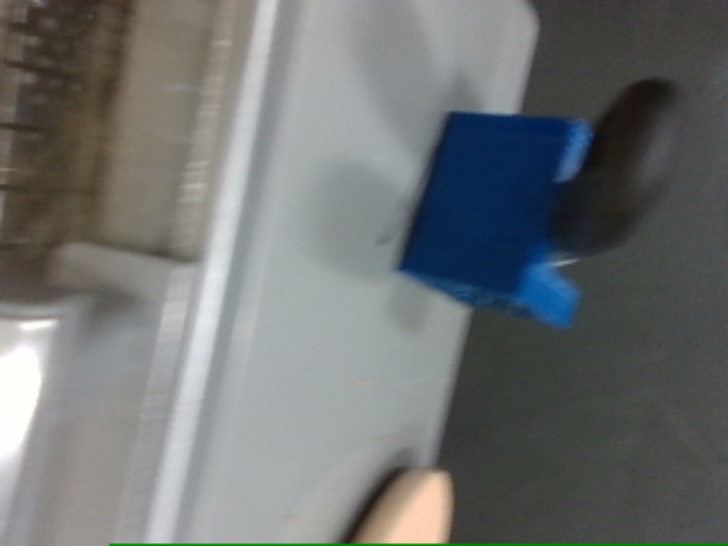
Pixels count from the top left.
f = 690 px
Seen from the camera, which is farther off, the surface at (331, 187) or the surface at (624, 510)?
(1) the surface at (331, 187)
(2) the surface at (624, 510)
(2) the surface at (624, 510)
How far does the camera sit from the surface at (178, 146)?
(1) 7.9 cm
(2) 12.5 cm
(2) 12.5 cm
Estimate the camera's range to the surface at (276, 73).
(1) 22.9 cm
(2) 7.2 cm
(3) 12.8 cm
(3) 12.8 cm
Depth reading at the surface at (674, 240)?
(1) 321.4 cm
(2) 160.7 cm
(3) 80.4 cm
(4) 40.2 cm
(4) 40.2 cm
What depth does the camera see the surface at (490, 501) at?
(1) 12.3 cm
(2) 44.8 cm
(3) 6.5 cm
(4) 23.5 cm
(2) 44.8 cm
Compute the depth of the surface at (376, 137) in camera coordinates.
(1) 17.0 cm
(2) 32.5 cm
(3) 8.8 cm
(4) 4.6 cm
(1) 17.0 cm
